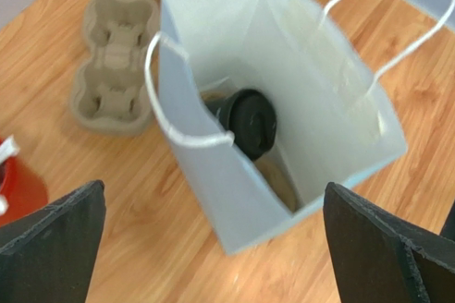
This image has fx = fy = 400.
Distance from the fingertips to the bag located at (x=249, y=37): 33.7 cm.
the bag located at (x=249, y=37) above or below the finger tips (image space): Above.
